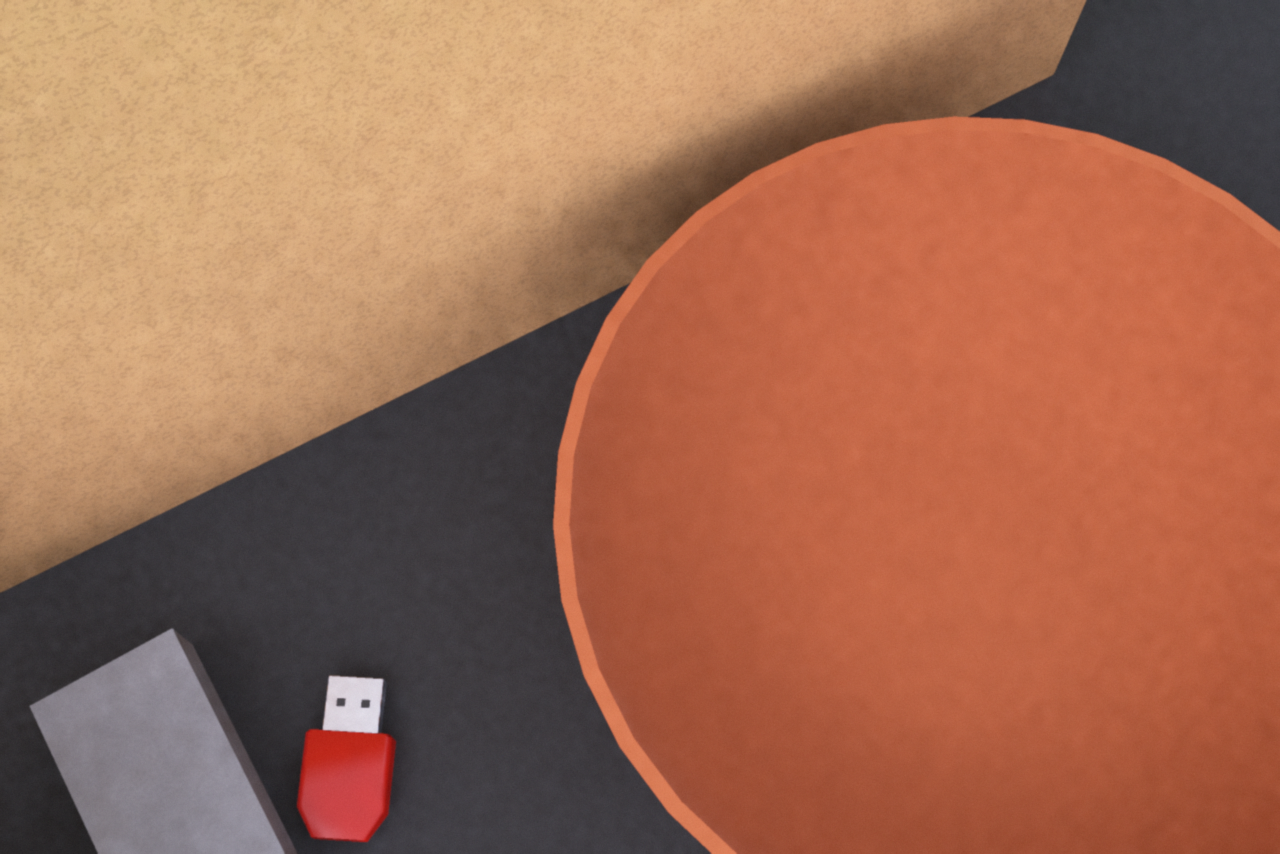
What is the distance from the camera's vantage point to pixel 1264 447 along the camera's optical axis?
35.9 cm

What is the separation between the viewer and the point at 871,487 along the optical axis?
381mm

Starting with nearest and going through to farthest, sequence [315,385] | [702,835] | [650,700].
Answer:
[702,835] → [650,700] → [315,385]

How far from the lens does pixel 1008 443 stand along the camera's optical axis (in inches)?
15.10

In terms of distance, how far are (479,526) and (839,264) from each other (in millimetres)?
99

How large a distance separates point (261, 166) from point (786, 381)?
14.2cm

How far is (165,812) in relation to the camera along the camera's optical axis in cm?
34.5

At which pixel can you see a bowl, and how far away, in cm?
[941,504], 37.9 cm

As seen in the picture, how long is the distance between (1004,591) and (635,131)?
13.0 cm

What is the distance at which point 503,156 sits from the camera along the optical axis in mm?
316

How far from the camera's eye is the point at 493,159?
0.315 metres

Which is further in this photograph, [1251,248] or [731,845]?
[1251,248]

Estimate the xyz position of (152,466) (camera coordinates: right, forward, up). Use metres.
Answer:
(-0.103, 0.359, -0.008)

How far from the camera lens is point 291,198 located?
29.1 cm

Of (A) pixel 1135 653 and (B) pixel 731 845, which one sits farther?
(A) pixel 1135 653

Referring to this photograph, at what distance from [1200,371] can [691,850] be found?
150 millimetres

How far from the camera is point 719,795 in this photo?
13.03 inches

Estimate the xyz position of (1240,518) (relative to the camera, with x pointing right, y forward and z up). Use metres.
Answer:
(0.128, 0.363, -0.020)
